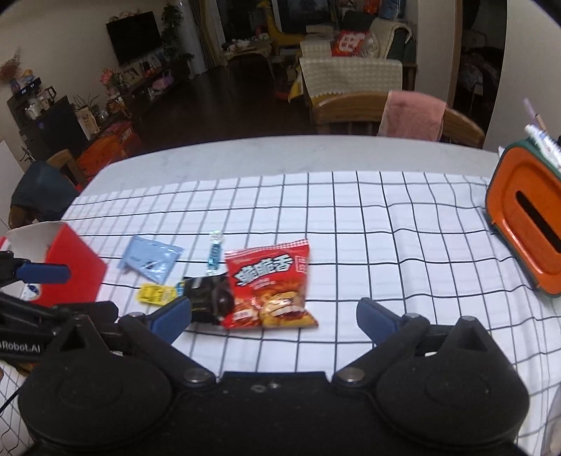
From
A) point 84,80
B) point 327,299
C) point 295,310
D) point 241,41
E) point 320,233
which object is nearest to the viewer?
point 295,310

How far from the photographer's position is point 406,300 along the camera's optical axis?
0.26 meters

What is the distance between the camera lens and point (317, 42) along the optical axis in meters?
1.92

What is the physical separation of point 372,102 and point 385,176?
29.6 cm

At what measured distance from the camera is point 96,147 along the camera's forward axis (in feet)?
5.57

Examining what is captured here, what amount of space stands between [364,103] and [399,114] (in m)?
0.09

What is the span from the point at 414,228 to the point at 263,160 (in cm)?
27.8

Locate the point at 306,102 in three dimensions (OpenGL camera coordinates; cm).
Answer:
(22.9, 104.1, -177.9)

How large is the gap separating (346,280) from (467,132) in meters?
0.52

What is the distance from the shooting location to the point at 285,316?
243 millimetres

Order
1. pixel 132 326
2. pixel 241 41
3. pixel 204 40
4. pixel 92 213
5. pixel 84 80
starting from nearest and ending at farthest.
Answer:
pixel 132 326
pixel 92 213
pixel 84 80
pixel 241 41
pixel 204 40

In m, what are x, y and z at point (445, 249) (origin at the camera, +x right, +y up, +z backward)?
(0.216, -0.011, -0.287)

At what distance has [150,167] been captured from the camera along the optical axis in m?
0.51

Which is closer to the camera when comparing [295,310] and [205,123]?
[295,310]

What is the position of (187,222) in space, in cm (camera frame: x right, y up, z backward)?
(-13.5, 2.8, -38.2)

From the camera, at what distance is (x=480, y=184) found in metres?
0.34

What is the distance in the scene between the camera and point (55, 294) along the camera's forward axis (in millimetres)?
236

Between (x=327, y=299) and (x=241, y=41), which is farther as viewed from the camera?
(x=241, y=41)

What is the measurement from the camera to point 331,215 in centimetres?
34.9

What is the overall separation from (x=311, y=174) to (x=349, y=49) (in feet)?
6.80

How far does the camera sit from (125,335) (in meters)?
0.07

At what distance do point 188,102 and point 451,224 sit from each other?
10.555ft

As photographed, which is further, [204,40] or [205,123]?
[204,40]
